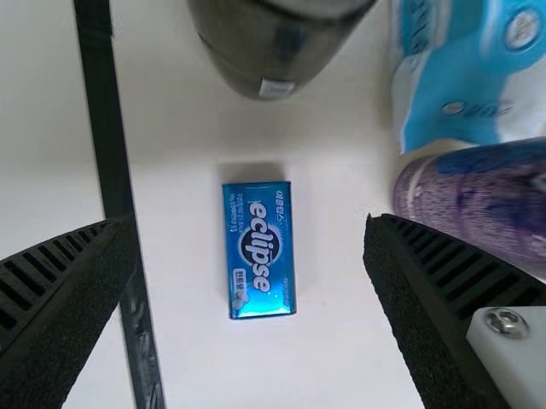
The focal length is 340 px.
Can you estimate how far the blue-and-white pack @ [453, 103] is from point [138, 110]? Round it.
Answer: Around 7 inches.
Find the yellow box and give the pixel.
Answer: I can't see the yellow box here.
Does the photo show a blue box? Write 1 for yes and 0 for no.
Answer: 1
